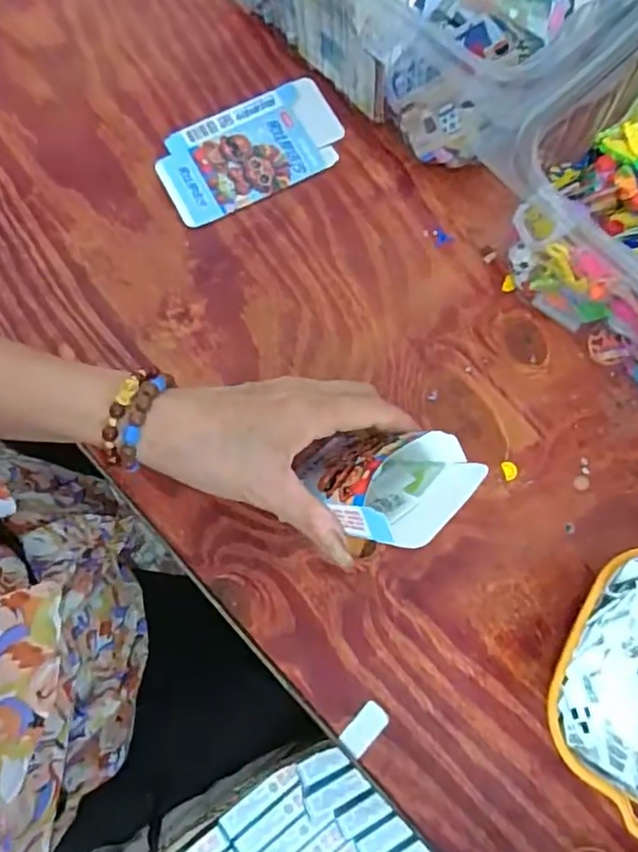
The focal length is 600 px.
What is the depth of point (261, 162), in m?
0.47
